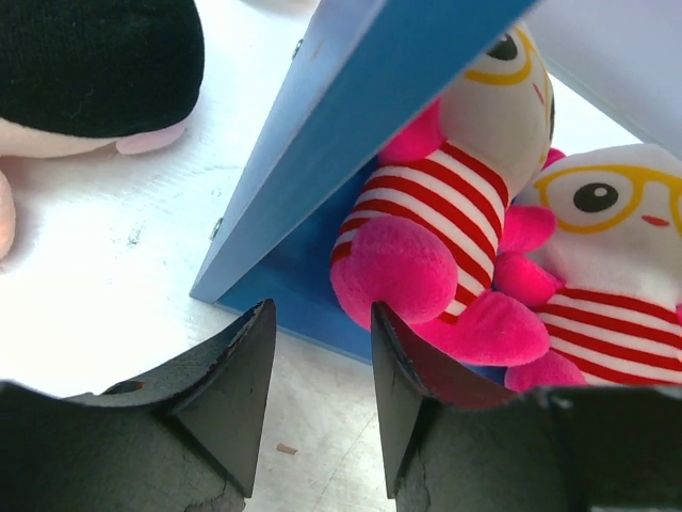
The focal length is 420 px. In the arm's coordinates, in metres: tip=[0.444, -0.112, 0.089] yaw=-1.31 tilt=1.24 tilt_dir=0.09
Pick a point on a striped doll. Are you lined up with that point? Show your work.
Striped doll: at (602, 285)
Where the gripper would land if it went straight down: (267, 334)
Error right in the image ≈ 0.155 m
Error up in the image ≈ 0.027 m
Image right, in the arm's axes = (cos(yaw), sin(yaw)) = (cos(-1.31), sin(-1.31)) = (0.258, -0.966)
Image up, in the arm's axes = (-sin(yaw), cos(yaw)) = (0.966, 0.258)
Move = error right · image right + error up · image up = 0.155 · (0.258, -0.966) + 0.027 · (0.966, 0.258) = (0.066, -0.143) m
Goal = tip + move = (0.444, -0.112) + (0.066, -0.143) = (0.510, -0.255) m
Length of the move = √(0.066² + (-0.143)²) = 0.157 m
Lined up (within 0.02 m)? 0.157 ≥ 0.02, so no
